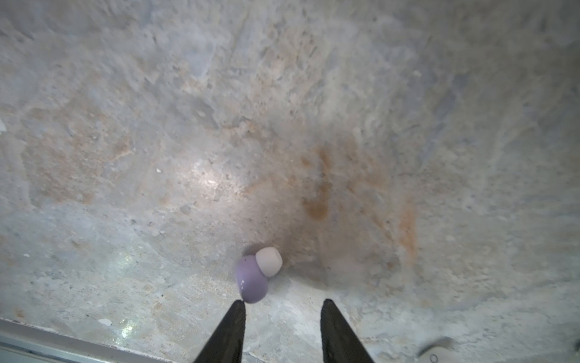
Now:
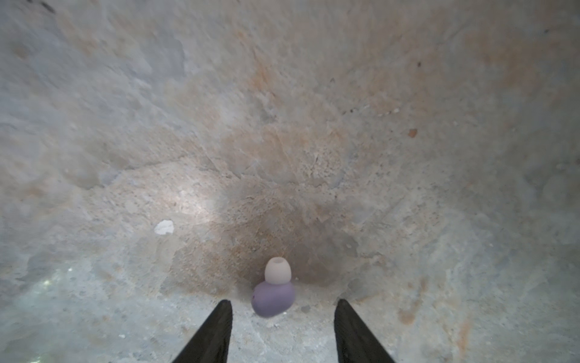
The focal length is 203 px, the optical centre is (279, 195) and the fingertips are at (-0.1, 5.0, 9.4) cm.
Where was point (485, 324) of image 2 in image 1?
[438, 209]
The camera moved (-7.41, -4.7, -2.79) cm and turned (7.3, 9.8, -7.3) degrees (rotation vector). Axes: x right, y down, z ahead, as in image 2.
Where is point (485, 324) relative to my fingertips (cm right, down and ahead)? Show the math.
Same point in image 1: (438, 209)
Lens distortion: small
Corrected for the turn = (438, 209) rotated by (-7.3, -9.8, 7.3) degrees = (387, 249)
Parallax in x = 387 − 485 = -98 px
Pixels from centre = 387 − 279 = 108 px
Depth = (focal length × move right − pixels from centre × move ahead) / parallax = (203 × (-7.41) − 108 × (-2.79)) / (-98) = (-1504.23 − (-301.32)) / (-98) = -1202.91 / (-98) = 12.3 cm
Right of the camera ≈ 12.6 cm
Down from the camera ≈ 7.3 cm
From the fingertips = (right, down, depth) − fingertips = (12.6, 7.3, 12.3) − (-0.1, 5.0, 9.4) = (12.7, 2.3, 2.9) cm
Would closing now pinch that exact spot? no
